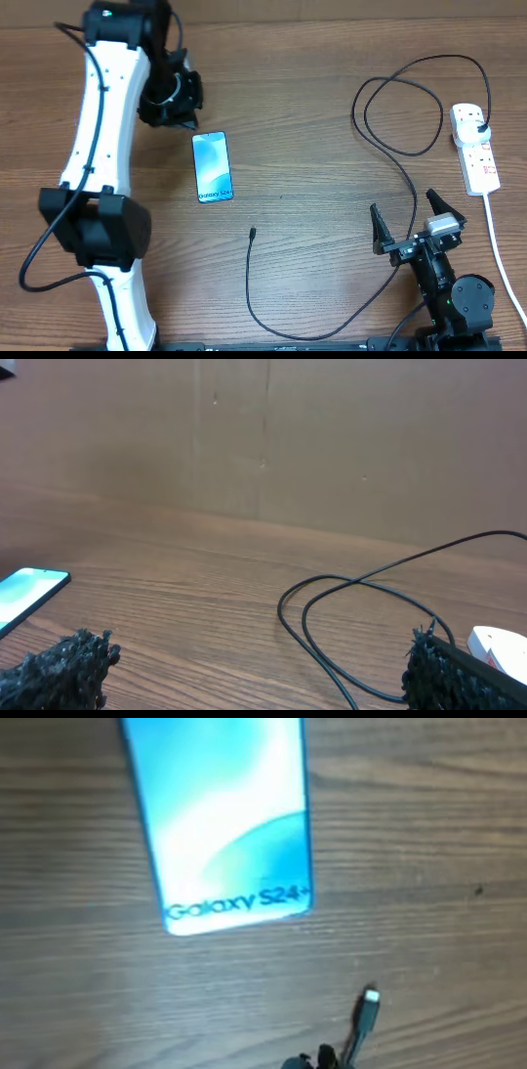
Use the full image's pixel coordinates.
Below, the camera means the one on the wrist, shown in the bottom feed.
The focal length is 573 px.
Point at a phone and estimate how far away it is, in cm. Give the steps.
Location: (208, 746)
Opposite edges: (127, 755), (306, 745)
Size in pixels = sqrt((306 - 127)^2 + (755 - 745)^2) = 179 px
Physical size ≈ 7.6 cm
Depth = focal length * physical size / size in pixels = 573 * 7.6 / 179 = 24.3 cm
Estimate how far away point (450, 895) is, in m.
0.325
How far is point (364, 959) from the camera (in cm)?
33.1
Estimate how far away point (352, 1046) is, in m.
0.359
